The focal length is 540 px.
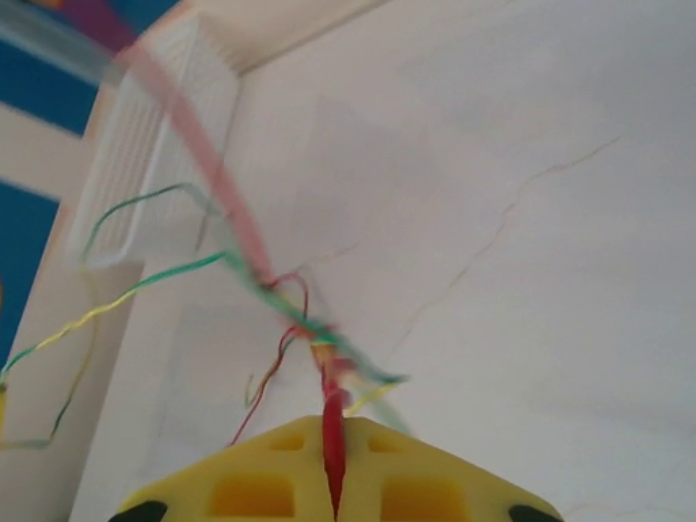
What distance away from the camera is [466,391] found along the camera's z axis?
364 mm

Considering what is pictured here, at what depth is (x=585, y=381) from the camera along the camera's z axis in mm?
311

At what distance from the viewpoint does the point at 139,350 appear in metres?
0.750

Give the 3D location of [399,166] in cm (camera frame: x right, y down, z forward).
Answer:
(4.6, -8.5, 47.7)

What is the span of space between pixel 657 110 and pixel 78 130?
0.820 m

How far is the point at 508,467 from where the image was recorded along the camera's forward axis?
32.9 cm

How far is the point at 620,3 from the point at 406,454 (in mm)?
399

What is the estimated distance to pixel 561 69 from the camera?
0.386m

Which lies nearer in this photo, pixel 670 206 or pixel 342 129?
pixel 670 206

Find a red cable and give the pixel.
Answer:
(333, 402)

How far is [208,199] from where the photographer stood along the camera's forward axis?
2.351ft

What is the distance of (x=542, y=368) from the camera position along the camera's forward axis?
332mm

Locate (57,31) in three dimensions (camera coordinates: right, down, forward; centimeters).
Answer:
(-44.8, -35.4, 79.5)

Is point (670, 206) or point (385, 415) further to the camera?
point (385, 415)

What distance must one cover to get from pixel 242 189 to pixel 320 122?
148 millimetres

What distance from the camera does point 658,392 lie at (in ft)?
0.931

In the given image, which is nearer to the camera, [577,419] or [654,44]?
[577,419]

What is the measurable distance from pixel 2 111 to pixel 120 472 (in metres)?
0.551
